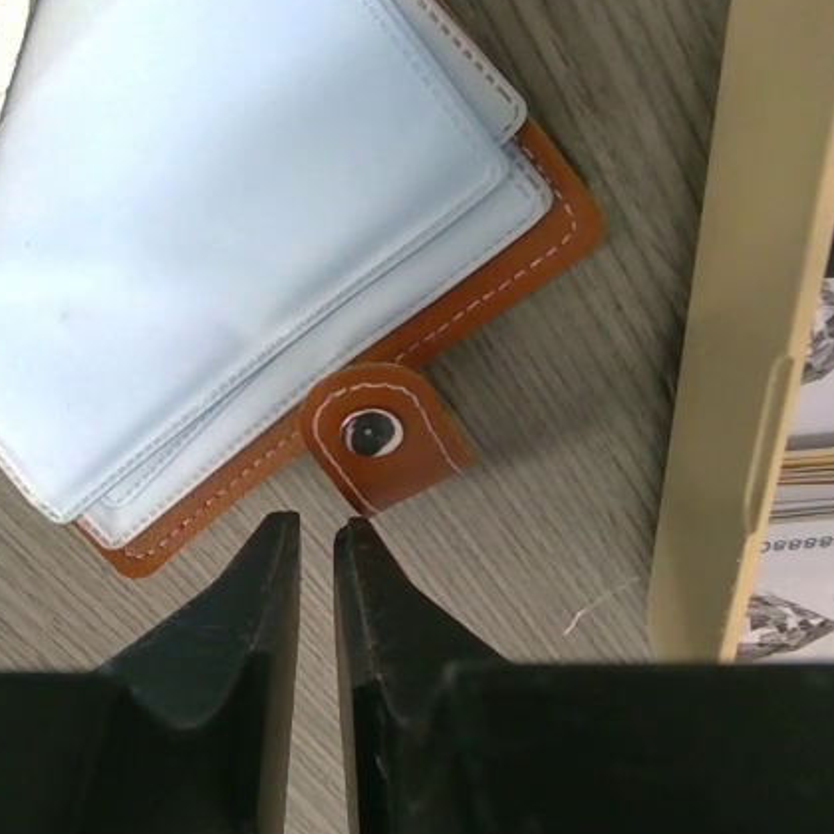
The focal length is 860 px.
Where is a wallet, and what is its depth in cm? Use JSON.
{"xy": [267, 191], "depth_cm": 12.1}
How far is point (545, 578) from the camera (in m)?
0.17
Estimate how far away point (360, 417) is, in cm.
12.8
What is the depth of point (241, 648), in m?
0.09
